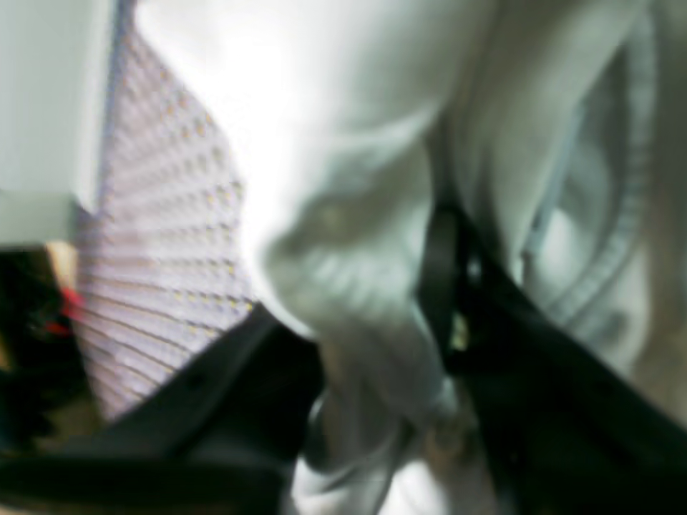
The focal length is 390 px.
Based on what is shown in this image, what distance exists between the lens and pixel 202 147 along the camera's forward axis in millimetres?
308

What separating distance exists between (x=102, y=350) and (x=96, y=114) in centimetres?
36.2

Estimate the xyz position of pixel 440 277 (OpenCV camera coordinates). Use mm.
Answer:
(25, 5, 96)

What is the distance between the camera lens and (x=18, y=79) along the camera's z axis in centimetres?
52.7

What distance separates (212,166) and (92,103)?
1.273 ft

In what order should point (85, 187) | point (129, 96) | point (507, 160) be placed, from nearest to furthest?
point (507, 160) < point (129, 96) < point (85, 187)

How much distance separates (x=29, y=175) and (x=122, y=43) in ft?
0.980

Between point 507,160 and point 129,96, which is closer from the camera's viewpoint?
point 507,160

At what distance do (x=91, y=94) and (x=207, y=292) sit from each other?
15.92 inches

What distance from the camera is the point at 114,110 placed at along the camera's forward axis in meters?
0.508

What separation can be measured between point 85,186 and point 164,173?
0.369m

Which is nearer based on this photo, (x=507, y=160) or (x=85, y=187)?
(x=507, y=160)

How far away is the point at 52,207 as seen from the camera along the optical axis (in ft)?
2.227

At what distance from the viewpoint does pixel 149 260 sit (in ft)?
1.450

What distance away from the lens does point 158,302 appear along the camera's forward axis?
17.00 inches

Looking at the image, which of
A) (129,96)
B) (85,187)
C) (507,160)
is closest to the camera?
(507,160)

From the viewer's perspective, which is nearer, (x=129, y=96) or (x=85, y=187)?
(x=129, y=96)

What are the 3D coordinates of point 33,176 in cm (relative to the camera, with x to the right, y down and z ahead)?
(-44.6, -11.8, 62.7)

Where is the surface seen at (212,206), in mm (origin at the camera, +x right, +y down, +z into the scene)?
(-94, -37, 300)

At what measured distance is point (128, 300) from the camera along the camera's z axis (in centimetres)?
53.5

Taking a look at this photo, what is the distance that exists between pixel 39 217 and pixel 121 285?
250 millimetres

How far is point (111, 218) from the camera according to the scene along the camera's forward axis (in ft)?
1.863

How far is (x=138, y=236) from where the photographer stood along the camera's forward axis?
1.553 feet
